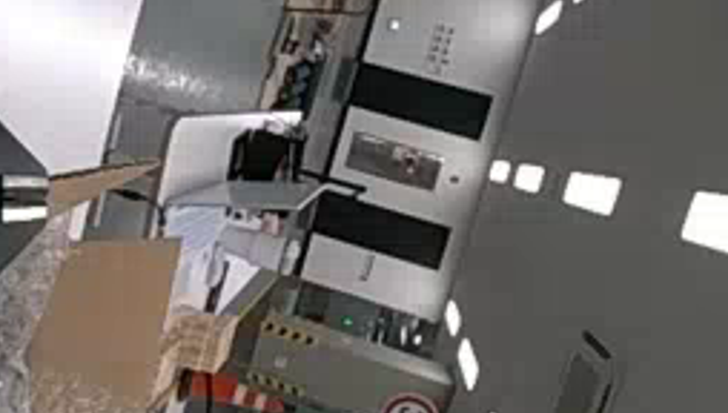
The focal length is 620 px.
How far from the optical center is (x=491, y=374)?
22.007 ft

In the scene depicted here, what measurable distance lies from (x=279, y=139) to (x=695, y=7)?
403.8 cm

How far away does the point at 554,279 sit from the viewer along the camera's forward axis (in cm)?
568.1

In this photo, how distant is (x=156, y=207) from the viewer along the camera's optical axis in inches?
39.99

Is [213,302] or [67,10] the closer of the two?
[67,10]

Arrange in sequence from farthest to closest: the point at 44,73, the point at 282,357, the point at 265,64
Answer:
the point at 282,357
the point at 265,64
the point at 44,73

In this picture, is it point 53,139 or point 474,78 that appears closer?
point 53,139

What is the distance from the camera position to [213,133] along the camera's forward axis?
1226mm

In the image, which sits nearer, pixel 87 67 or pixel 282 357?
pixel 87 67

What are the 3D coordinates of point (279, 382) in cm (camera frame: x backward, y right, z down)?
(-836.0, -116.1, 239.1)

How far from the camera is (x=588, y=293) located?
4.793 metres

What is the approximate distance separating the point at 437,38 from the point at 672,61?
246.43 inches

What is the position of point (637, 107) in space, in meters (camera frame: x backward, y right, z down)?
(-4.997, 2.083, -0.764)

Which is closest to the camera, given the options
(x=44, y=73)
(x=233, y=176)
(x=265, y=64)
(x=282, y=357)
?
(x=44, y=73)

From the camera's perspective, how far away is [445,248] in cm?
1095.0

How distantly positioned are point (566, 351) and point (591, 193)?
53.34 inches

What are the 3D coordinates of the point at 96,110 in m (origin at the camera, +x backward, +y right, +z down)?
(-0.501, -0.226, -0.081)

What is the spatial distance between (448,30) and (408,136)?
1878mm

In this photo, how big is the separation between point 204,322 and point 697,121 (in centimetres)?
361.7

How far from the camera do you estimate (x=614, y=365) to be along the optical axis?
399.3 cm

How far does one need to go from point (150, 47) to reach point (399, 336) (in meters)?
9.210

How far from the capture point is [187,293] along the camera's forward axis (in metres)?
1.314

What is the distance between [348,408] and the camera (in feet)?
27.183
